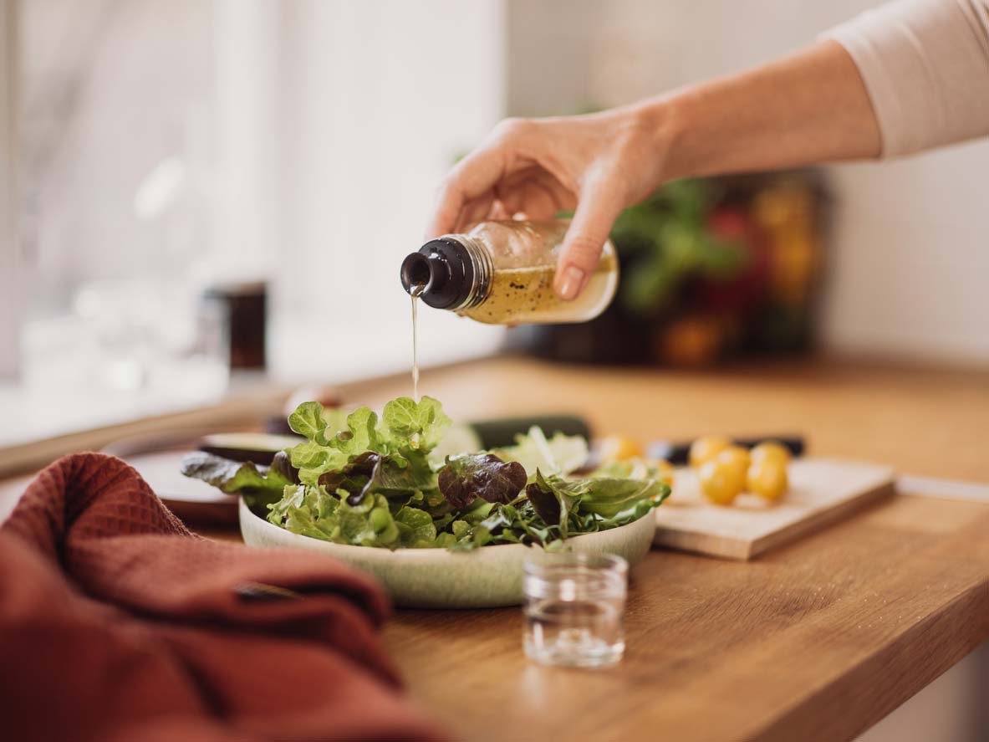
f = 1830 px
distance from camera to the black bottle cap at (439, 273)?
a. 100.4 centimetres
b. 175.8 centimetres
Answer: a. 100.4 centimetres
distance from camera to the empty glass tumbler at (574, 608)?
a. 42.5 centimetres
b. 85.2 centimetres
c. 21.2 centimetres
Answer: b. 85.2 centimetres
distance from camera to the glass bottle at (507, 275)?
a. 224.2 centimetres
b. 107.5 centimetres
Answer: b. 107.5 centimetres
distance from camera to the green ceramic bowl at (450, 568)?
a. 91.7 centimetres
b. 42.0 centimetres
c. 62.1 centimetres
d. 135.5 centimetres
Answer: a. 91.7 centimetres
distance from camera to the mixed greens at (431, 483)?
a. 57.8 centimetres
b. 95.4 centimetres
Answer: b. 95.4 centimetres
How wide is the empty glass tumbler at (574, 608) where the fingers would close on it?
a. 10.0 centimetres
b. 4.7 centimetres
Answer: b. 4.7 centimetres
